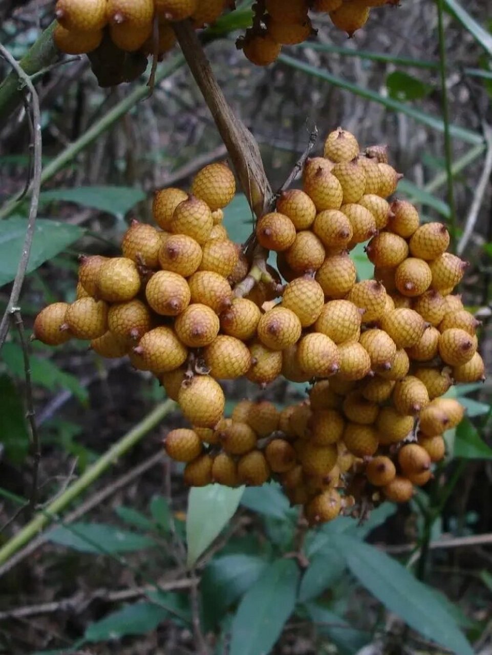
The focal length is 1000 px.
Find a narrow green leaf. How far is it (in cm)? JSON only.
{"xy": [208, 516], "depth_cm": 52.3}
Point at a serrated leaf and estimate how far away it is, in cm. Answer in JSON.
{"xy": [98, 538], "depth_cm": 65.6}
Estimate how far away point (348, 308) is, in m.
0.37
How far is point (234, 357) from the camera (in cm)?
36.2
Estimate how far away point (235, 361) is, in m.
0.36
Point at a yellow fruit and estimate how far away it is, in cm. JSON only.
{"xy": [77, 40], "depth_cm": 34.9}
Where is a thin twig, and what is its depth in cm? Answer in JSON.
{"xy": [28, 413], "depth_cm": 42.7}
